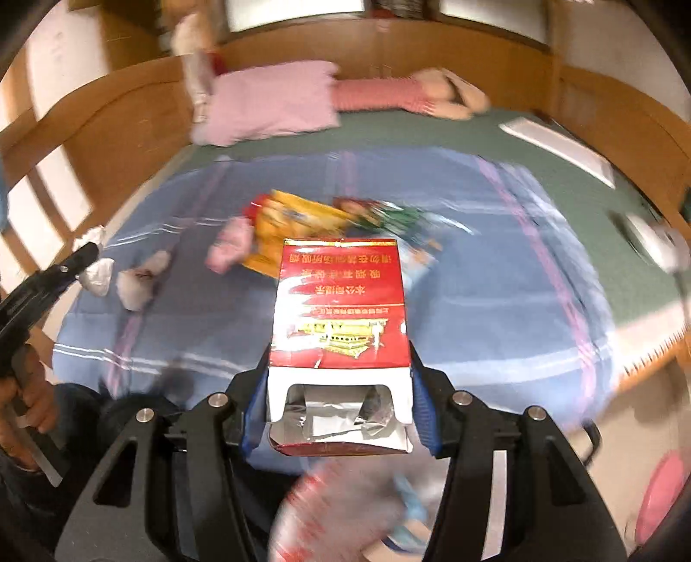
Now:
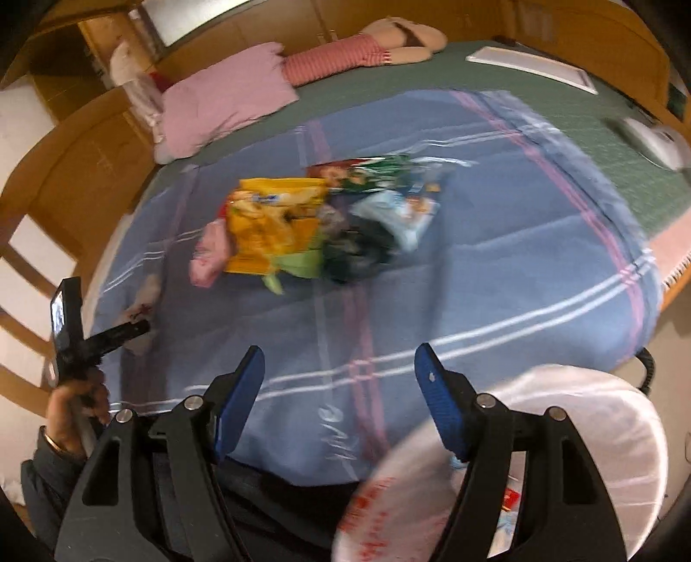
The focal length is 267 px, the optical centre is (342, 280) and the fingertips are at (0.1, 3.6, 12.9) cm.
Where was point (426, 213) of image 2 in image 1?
[424, 265]
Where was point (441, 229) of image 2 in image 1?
[433, 281]
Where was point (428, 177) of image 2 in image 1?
[435, 235]
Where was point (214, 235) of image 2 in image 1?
[240, 231]
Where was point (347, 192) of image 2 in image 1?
[363, 229]
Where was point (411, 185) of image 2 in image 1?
[418, 238]
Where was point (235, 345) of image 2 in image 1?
[234, 332]
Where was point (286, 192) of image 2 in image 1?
[312, 214]
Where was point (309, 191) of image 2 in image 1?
[331, 219]
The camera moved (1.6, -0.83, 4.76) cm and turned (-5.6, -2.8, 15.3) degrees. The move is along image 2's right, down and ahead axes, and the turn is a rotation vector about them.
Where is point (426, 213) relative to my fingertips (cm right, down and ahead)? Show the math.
Match in image 1: (424, 265)
Lens distortion: small
With the camera's turn undone = (424, 265) rotated by (5.6, 2.8, -15.3) degrees = (429, 215)
Parallax in x = 429 - 426 = 3 px, too small to triangulate
Depth ≈ 27.5 cm
Right of the camera ≈ 9.1 cm
Down from the camera ≈ -7.3 cm
From the fingertips = (right, down, depth) - fingertips = (9.1, -7.3, 27.5) - (0.1, 3.6, 12.9) = (9.0, -10.9, 14.6) cm
Is that point where the fingertips would close? no
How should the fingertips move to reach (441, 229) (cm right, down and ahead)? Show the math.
Match in image 1: (433, 281)
Lens distortion: small
With the camera's turn undone = (433, 281) rotated by (5.6, 2.8, -15.3) degrees = (442, 228)
Parallax in x = 442 - 441 = 1 px, too small to triangulate
Depth ≈ 27.8 cm
Right of the camera ≈ 10.9 cm
Down from the camera ≈ -5.6 cm
From the fingertips = (right, down, depth) - fingertips = (10.9, -5.6, 27.8) - (0.1, 3.6, 12.9) = (10.8, -9.2, 14.9) cm
Is that point where the fingertips would close? no
